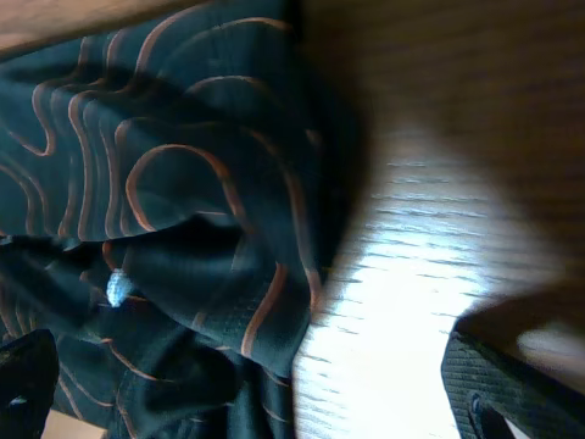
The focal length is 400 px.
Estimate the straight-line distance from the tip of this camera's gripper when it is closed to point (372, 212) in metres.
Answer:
0.05

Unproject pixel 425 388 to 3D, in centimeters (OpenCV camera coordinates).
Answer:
(3.4, 4.4, 10.6)

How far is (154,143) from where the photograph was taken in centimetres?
10.1

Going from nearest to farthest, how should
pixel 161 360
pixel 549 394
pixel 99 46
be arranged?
pixel 549 394
pixel 99 46
pixel 161 360

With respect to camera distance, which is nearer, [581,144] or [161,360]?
[581,144]

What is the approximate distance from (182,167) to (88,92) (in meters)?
0.04

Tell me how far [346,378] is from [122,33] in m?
0.12

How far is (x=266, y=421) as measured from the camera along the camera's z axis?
0.14 metres

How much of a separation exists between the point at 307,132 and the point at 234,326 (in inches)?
2.22

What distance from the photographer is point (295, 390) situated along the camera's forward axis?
0.13 meters

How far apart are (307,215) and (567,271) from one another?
54 mm

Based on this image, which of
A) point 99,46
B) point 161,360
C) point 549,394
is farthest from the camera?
point 161,360

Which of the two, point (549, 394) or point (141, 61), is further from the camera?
point (141, 61)

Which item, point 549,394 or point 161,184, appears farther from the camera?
point 161,184

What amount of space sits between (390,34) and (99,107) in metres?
0.08

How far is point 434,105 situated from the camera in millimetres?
85

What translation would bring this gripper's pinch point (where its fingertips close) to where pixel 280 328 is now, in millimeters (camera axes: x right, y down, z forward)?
(7, -4, 15)

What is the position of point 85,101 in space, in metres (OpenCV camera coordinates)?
(-0.061, -0.035, 0.111)

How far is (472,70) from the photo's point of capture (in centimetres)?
8.1

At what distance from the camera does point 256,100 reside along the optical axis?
0.09 meters

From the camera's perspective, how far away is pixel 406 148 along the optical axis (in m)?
0.09

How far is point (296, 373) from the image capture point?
125 millimetres

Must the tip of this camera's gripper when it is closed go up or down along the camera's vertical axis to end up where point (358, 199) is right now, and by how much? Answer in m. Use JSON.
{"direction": "up", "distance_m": 0.039}

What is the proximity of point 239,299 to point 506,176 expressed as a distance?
0.07 m

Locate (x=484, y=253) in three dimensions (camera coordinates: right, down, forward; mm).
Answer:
(41, 7, 90)

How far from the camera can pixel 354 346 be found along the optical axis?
0.11m

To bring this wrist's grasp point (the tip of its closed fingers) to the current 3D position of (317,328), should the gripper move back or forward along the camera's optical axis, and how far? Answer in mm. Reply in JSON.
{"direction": "forward", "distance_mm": 22}
